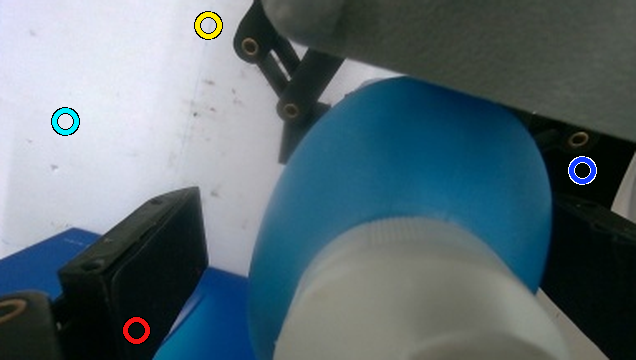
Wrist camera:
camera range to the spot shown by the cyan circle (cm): 34.1
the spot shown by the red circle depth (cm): 7.0
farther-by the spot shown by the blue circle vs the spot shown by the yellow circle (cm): 5.0
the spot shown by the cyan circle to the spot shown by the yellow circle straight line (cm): 16.3
